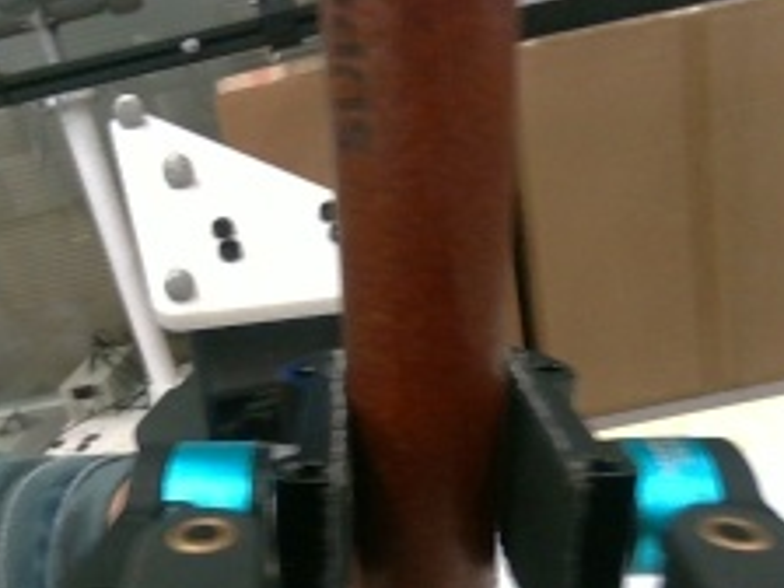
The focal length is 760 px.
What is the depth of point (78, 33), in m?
2.350
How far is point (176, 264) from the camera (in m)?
0.163
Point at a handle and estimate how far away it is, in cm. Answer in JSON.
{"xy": [425, 316], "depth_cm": 8.3}
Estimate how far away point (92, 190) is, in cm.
201.6
